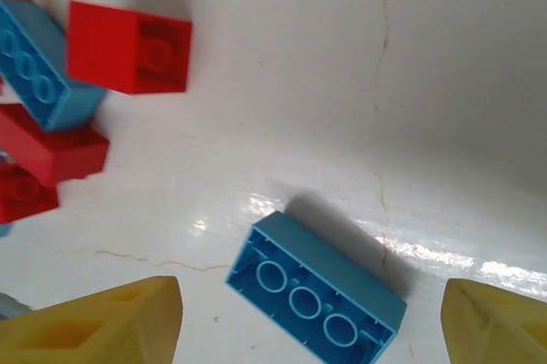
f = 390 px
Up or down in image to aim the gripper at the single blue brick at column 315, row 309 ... down
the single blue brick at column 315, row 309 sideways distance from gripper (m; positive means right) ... 0.002
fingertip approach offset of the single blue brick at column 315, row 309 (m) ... 0.037
